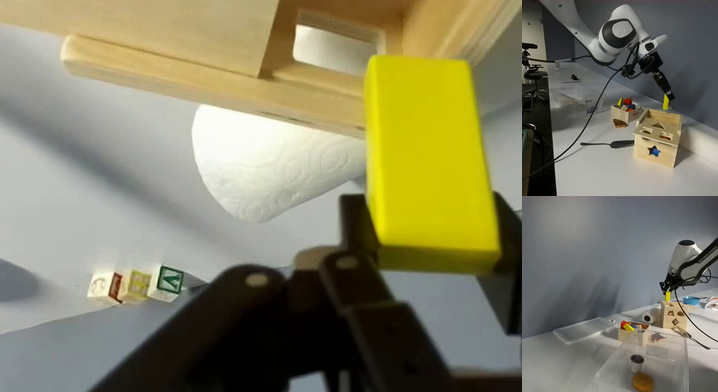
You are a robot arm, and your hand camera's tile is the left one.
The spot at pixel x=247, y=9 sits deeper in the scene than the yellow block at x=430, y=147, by 0.044 metres.
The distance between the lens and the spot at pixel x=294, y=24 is 0.253 metres.
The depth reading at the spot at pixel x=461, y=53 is 0.197 metres.
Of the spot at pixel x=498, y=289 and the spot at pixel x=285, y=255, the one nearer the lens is the spot at pixel x=498, y=289.
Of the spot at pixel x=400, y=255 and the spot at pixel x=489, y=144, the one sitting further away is the spot at pixel x=489, y=144.
